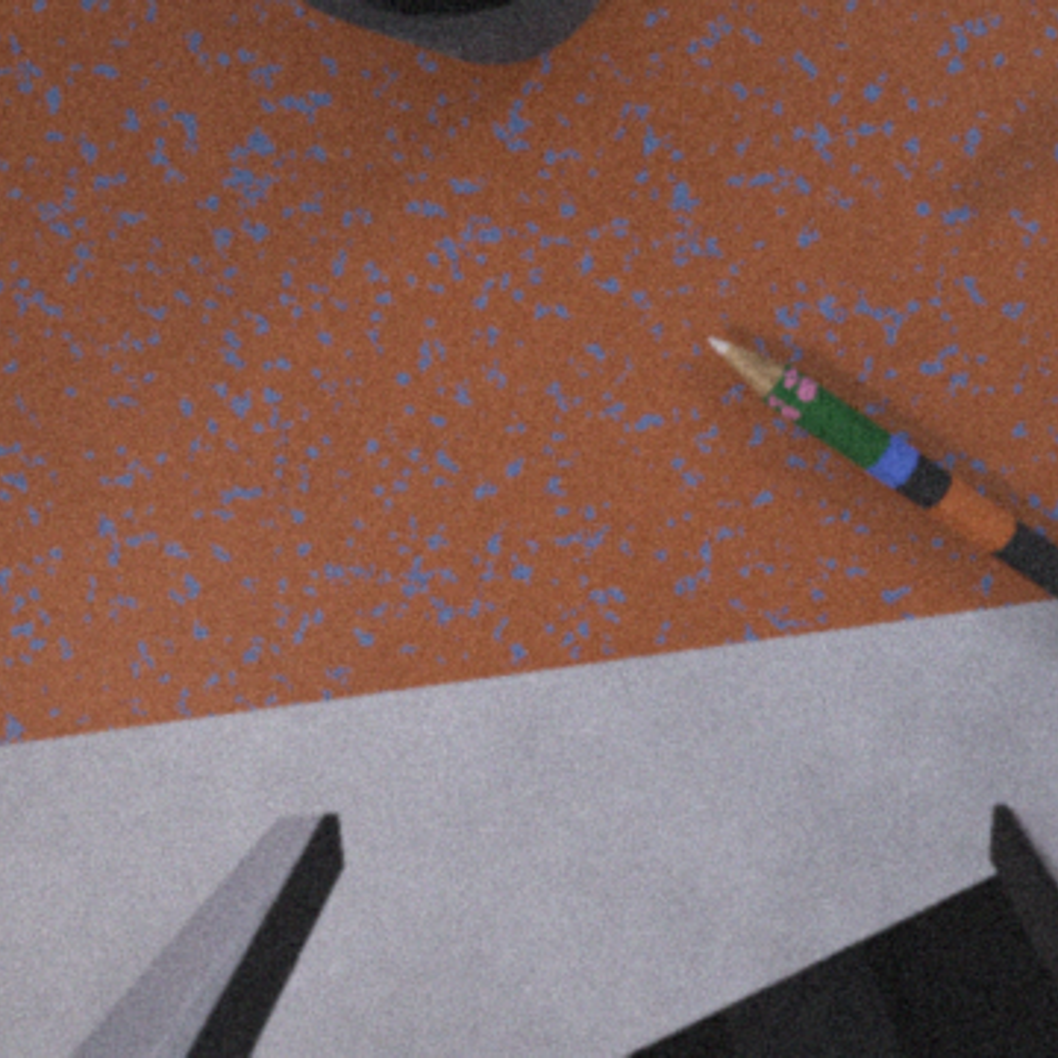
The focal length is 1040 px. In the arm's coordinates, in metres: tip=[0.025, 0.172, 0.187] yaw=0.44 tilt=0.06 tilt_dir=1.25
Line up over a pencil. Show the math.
Pencil: at (930, 486)
Going straight down, the gripper lands at: (638, 551)
Error right in the picture ≈ 0.070 m
Error up in the picture ≈ 0.017 m
Picture right, in the arm's axes = (cos(yaw), sin(yaw)) = (cos(0.44), sin(0.44)) = (0.905, 0.426)
Picture up, in the arm's axes = (-sin(yaw), cos(yaw)) = (-0.426, 0.905)
Move = error right * picture right + error up * picture up = 0.070 * (0.905, 0.426) + 0.017 * (-0.426, 0.905) = (0.056, 0.045) m
New position = tip + move = (0.025, 0.172) + (0.056, 0.045) = (0.081, 0.217) m
Distance to move = sqrt(0.056^2 + 0.045^2) = 0.072 m
Lined up before moving (within 0.02 m)? 0.072 >= 0.02, so no
